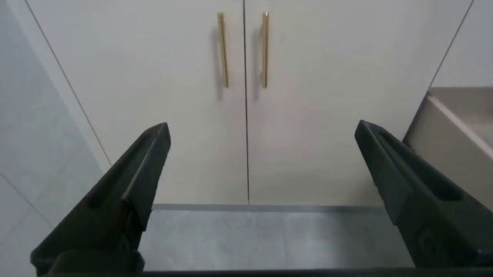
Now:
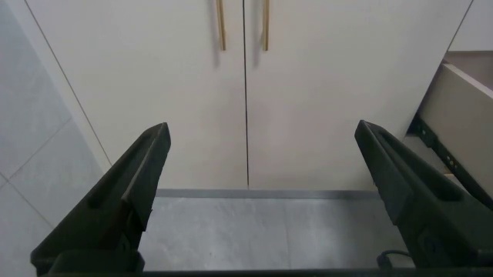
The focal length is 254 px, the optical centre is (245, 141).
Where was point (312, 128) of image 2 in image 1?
[308, 152]
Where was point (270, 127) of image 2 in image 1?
[269, 150]
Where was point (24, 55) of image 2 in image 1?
[45, 91]
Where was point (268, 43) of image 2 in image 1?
[267, 79]
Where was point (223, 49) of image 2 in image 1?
[225, 86]
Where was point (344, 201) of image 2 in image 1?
[341, 214]
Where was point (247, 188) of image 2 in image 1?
[247, 203]
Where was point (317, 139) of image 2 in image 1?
[313, 161]
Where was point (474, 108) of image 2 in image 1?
[453, 142]
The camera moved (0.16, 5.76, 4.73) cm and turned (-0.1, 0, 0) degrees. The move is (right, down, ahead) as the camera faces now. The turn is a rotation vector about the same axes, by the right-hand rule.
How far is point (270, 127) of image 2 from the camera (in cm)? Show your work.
In image 1: (269, 150)
Lens distortion: small
Without the rotation = (269, 150) rotated by (0.1, 0, 0) degrees = (269, 150)
Shift in y = 150 - 127 = 23 px
Pixels from centre = 150 - 141 = 9 px
Depth = (focal length · move down - pixels from centre · move ahead) / shift = (254 · 5.76 - 9 · 4.73) / 23 = (1463.04 - 42.57) / 23 = 1420.47 / 23 = 61.8 cm
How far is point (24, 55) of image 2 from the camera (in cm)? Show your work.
In image 1: (45, 91)
Lens distortion: small
Without the rotation = (45, 91) rotated by (0.1, 0, 0) degrees = (45, 91)
Shift in y = 91 - 55 = 36 px
Pixels from centre = 91 - 141 = -50 px
Depth = (focal length · move down - pixels from centre · move ahead) / shift = (254 · 5.76 - (-50) · 4.73) / 36 = (1463.04 - (-236.5)) / 36 = 1699.54 / 36 = 47.2 cm
